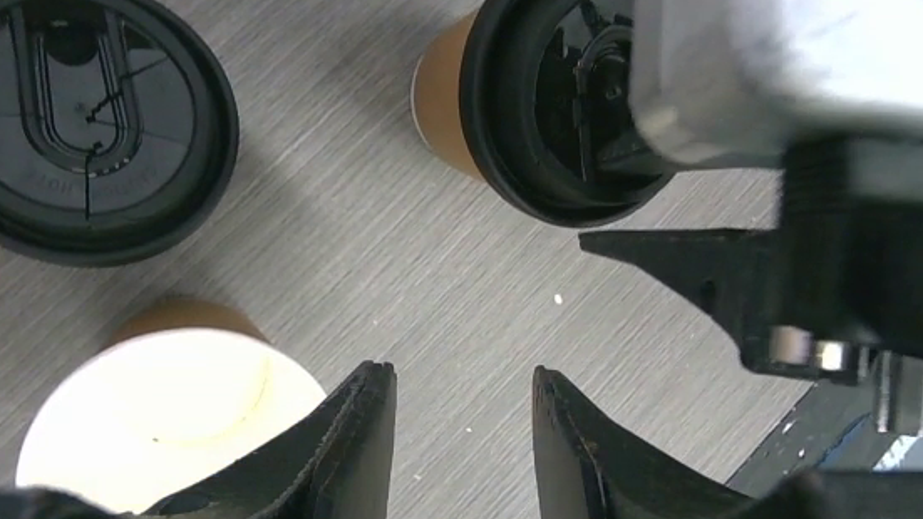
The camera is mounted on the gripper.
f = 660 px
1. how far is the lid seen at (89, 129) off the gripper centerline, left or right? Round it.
left by 0.11 m
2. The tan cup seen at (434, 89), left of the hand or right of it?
left
